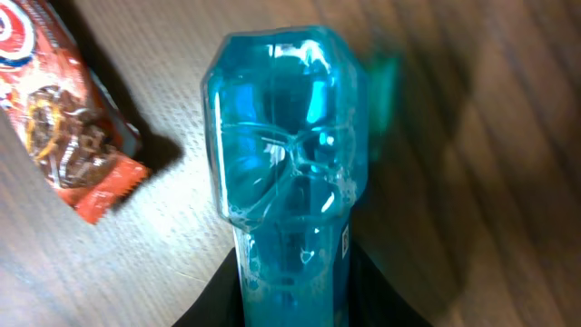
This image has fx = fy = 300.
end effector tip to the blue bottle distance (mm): 62
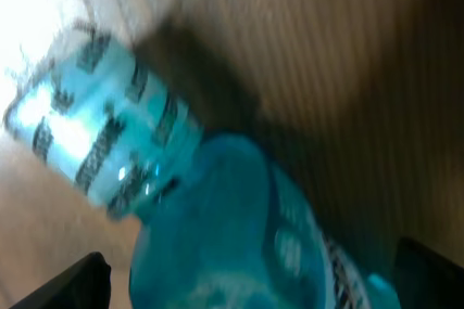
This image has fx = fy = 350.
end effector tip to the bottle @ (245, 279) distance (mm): 19
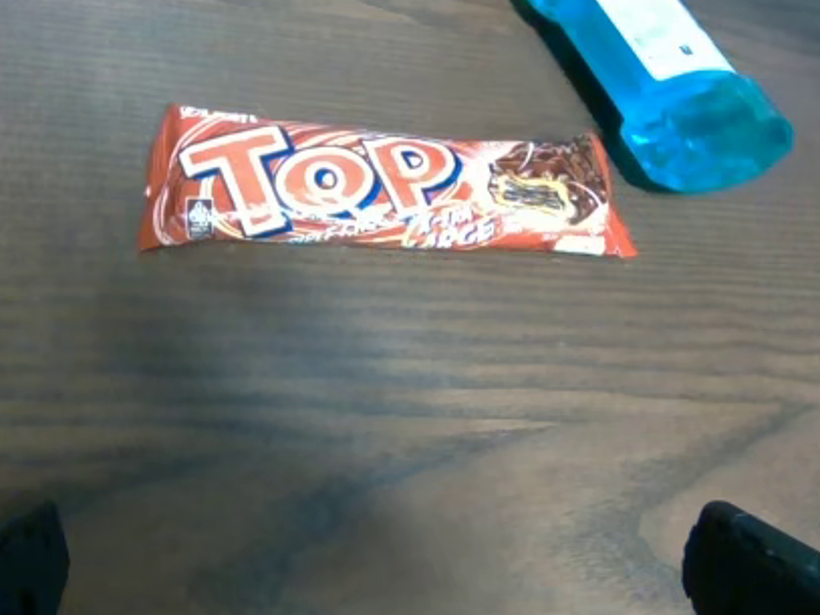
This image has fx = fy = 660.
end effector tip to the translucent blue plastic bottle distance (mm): 232
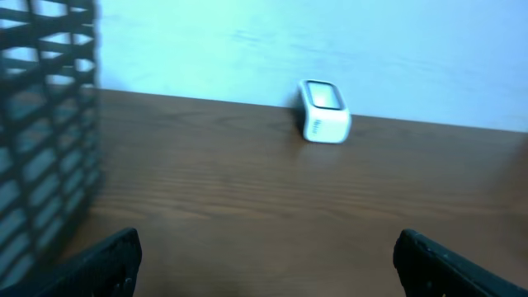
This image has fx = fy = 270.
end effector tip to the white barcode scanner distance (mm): 433
